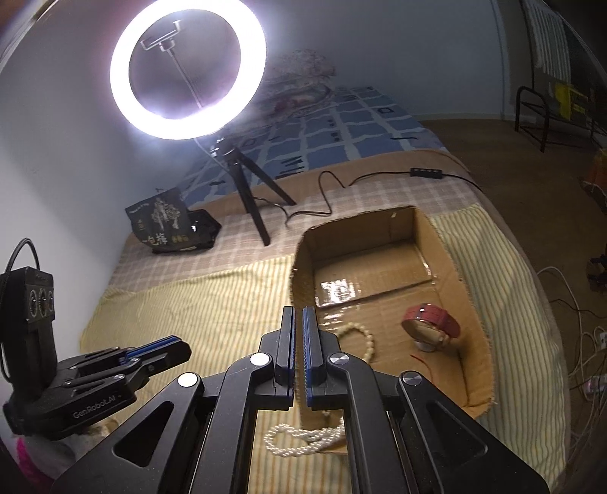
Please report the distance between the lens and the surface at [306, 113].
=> 0.953 m
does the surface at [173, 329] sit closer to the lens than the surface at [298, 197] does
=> yes
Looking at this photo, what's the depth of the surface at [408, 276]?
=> 0.276 m
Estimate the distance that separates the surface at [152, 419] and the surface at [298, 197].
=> 0.470 m
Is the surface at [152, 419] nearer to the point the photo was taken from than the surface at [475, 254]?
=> yes
